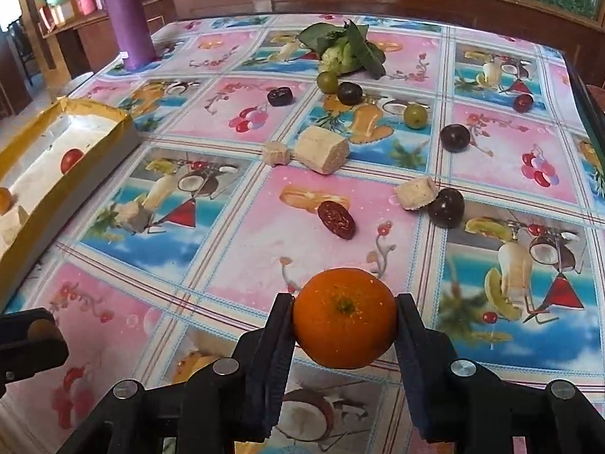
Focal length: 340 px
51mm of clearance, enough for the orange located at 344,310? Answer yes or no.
Yes
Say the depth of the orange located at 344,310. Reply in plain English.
Looking through the camera, the orange located at 344,310 is about 101mm away.
